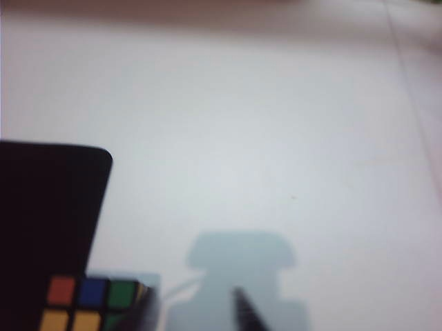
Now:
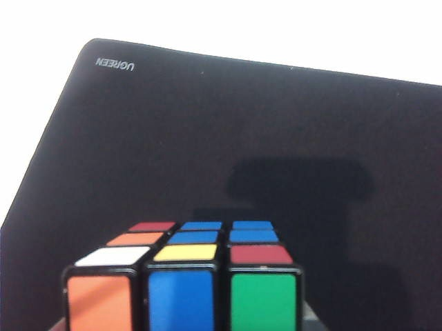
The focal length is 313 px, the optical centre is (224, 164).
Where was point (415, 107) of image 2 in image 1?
[5, 158]
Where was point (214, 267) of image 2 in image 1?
moved
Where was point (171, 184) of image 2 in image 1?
out of view
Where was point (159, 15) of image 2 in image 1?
out of view
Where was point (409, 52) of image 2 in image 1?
[12, 125]
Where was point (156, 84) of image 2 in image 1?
out of view
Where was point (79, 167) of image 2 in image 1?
out of view
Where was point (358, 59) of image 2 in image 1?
out of view
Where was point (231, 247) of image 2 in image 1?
on the gripper
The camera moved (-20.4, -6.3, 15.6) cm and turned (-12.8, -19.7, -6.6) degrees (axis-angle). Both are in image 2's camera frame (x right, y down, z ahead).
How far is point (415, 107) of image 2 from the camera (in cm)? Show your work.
Match in image 1: (5, 158)
Lens distortion: small
Without the rotation = (5, 158) rotated by (12.8, 19.7, 6.6) degrees = (140, 76)
Shift in x = 140 - 415 = -275 px
Pixels from centre = 140 - 224 = -84 px
Depth = (focal length · move right - pixels from centre · move ahead) / shift = (313 · (-20.4) - (-84) · 15.6) / (-275) = (-6385.2 - (-1310.4)) / (-275) = -5074.8 / (-275) = 18.5 cm
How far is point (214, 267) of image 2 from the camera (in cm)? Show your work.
Match in image 1: it moved, so can't triangulate
Estimated depth ≈ 7.8 cm
